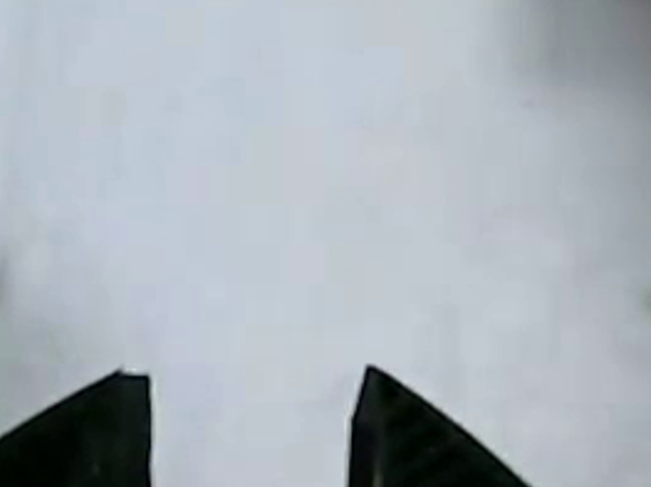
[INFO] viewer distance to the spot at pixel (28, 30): 0.230 m
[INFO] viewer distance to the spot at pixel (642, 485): 0.201 m
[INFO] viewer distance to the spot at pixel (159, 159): 0.220 m
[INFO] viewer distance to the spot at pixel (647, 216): 0.217 m
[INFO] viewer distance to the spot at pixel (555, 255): 0.214 m
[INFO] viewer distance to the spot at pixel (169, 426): 0.203 m
